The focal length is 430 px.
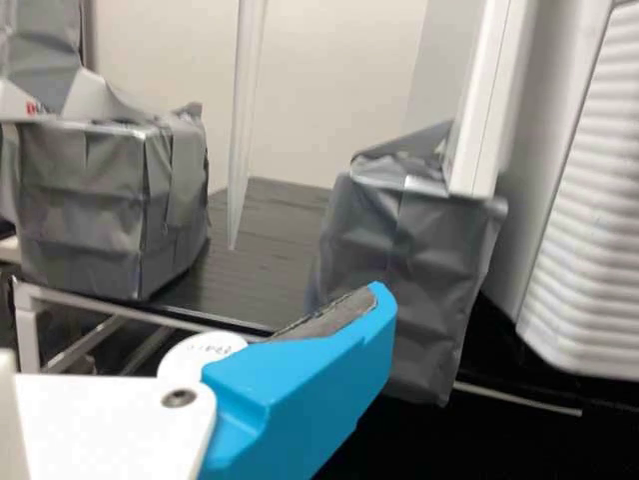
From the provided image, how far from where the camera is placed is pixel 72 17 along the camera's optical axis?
0.922 ft

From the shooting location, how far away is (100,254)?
0.947ft

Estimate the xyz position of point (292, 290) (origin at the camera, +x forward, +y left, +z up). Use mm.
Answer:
(353, 22, -40)

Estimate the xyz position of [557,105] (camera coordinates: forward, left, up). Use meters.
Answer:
(0.224, -0.121, 0.069)

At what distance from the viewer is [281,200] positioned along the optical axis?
654 mm

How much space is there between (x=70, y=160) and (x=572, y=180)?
0.285 meters

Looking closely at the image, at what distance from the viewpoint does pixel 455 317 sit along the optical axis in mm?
231

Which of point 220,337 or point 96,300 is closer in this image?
point 220,337

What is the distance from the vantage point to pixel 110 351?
0.488 metres

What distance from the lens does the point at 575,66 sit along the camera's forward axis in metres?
0.214

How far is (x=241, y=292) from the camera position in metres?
0.337

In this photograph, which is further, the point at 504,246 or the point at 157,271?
the point at 157,271

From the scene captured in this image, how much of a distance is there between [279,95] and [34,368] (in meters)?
0.653

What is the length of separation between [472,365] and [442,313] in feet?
0.233

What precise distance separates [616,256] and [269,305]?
0.217m

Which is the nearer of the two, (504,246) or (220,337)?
(220,337)

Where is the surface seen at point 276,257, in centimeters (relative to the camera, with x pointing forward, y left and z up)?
(42.1, 4.2, -1.6)

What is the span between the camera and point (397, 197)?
0.217 metres

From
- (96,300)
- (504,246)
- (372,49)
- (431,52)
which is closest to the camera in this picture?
(504,246)

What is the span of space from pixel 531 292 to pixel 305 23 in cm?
72.5

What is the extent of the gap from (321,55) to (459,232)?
0.684 m

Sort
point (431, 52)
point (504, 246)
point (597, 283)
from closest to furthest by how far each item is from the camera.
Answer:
point (597, 283), point (504, 246), point (431, 52)

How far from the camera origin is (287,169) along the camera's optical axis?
88.6cm
